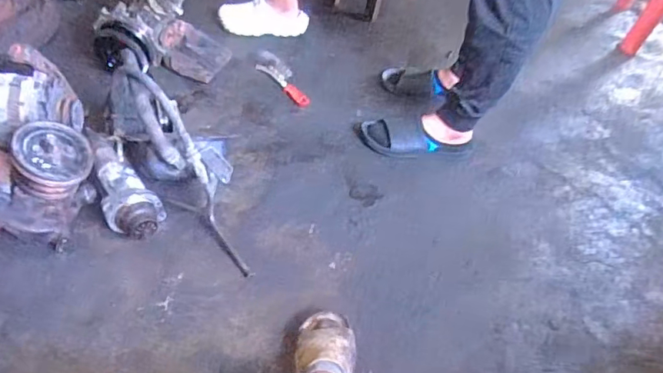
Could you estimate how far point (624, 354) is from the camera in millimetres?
1098

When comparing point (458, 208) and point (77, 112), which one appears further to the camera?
point (458, 208)

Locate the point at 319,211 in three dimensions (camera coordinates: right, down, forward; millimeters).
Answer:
(-36, 61, 1231)

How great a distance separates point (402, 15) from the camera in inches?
76.68

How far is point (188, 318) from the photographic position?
0.95m

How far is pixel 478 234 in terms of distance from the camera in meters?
1.27

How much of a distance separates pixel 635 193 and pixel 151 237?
126.7 cm

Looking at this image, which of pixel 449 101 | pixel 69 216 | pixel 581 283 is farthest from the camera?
pixel 449 101

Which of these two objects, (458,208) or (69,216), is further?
(458,208)

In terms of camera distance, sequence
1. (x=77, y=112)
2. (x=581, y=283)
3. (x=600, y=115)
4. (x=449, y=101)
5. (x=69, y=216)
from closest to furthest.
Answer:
1. (x=69, y=216)
2. (x=77, y=112)
3. (x=581, y=283)
4. (x=449, y=101)
5. (x=600, y=115)

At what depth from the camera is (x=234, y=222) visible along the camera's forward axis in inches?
44.79

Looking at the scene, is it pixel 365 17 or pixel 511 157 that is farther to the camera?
pixel 365 17

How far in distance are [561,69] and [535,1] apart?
0.96 meters

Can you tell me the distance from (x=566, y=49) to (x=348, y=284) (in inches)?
57.57

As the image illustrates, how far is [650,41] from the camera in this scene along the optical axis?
2.20 meters

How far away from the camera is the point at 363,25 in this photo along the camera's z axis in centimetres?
190.0

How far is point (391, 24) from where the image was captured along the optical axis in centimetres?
192.2

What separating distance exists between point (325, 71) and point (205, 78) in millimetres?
413

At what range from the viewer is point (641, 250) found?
1.36 metres

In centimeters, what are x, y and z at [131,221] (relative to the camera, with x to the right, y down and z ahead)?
(-41.6, 7.2, 98.5)

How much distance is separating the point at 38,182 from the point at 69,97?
1.093 ft

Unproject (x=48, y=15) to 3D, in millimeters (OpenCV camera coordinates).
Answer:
(-904, -548, 1524)

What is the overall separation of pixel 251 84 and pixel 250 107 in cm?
9.6
